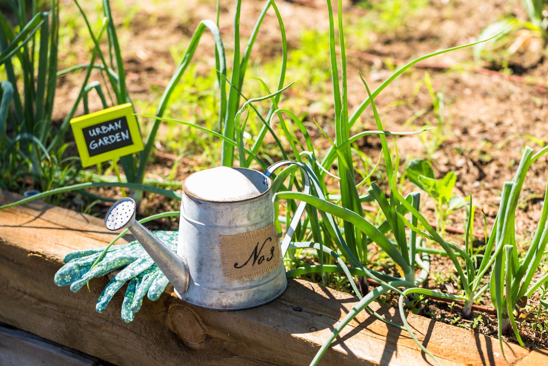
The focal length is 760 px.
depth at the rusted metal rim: 109.3 cm
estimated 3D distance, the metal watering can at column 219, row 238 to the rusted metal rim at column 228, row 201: 6.0 cm
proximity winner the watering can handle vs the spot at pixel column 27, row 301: the watering can handle
